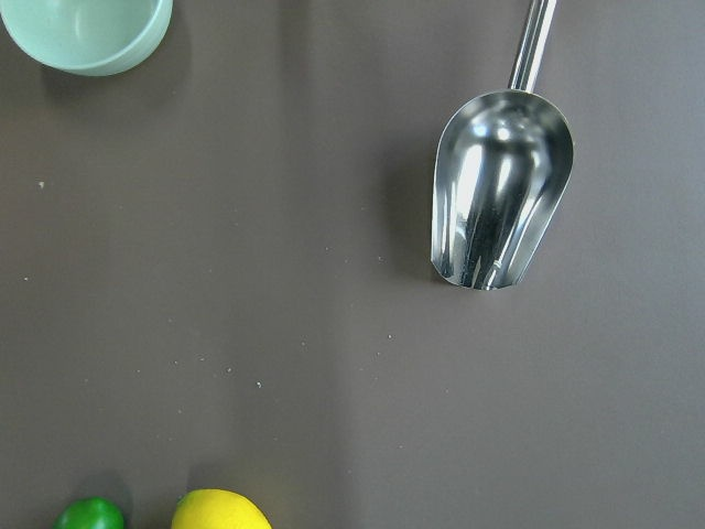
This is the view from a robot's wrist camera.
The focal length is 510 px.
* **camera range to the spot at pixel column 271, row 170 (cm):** 42.6
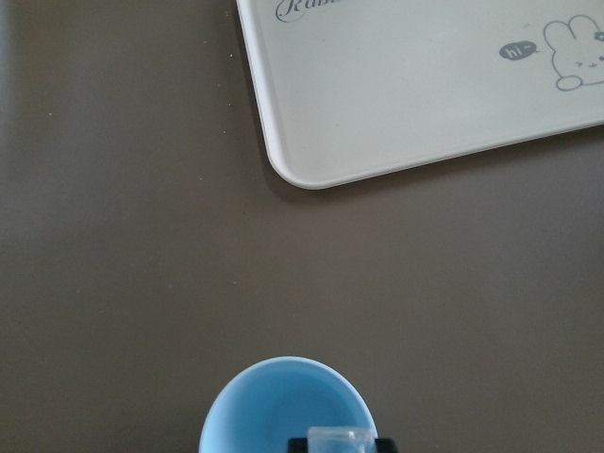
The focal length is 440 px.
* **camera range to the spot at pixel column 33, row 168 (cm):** 34.1
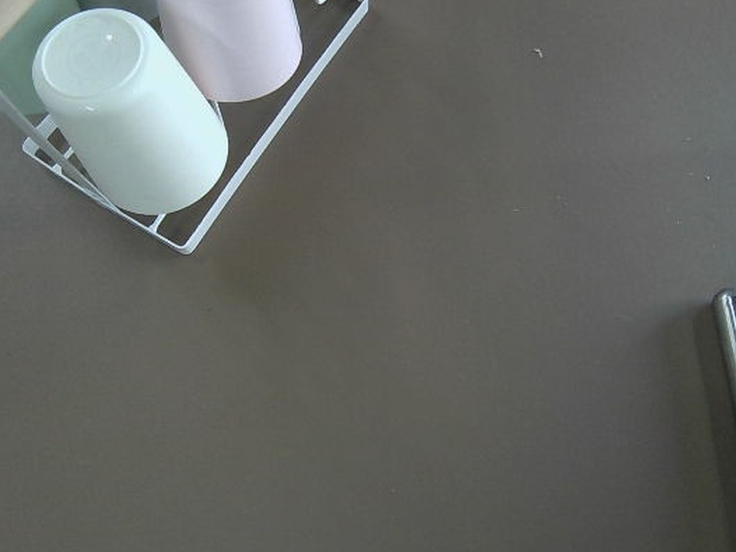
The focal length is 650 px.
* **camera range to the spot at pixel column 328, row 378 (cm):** 41.2
